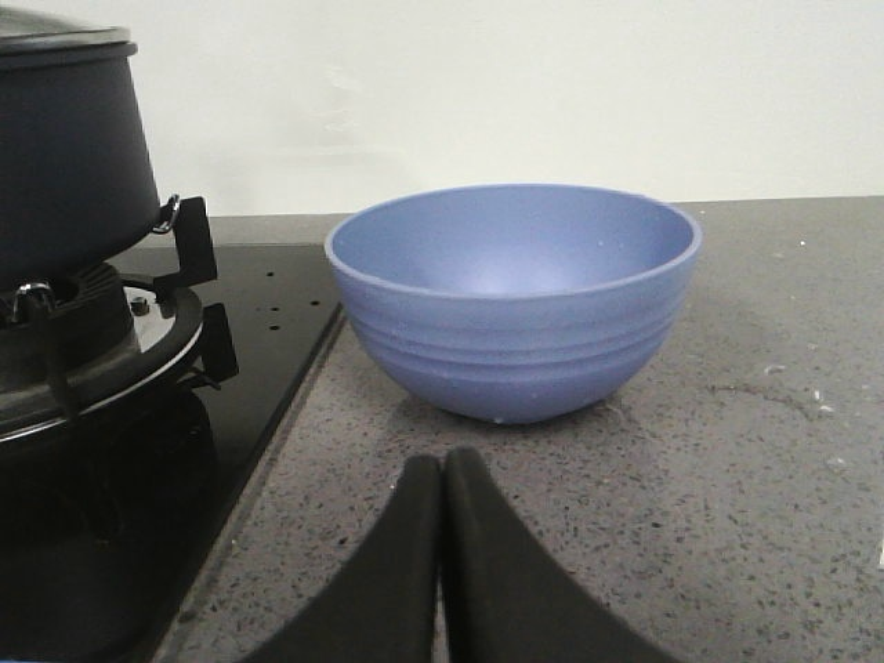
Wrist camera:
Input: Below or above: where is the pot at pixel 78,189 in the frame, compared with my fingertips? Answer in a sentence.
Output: In the frame, the pot at pixel 78,189 is above the fingertips.
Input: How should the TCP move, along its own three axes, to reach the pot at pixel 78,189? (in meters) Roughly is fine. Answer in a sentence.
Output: The fingertips will meet the pot at pixel 78,189 after a gripper-frame move of 0.15 m left, 0.02 m up and 0.18 m forward.
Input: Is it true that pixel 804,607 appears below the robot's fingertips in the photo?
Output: Yes.
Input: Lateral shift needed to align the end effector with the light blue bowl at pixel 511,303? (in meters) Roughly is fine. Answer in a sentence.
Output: The lateral offset of the light blue bowl at pixel 511,303 from the gripper fingertips is 0.02 m right.
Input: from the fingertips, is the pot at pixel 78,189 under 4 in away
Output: no
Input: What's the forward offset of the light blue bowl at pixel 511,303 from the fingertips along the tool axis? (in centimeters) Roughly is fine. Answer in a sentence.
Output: Along where the gripper points, the separation between its tips and the light blue bowl at pixel 511,303 is 10 cm.
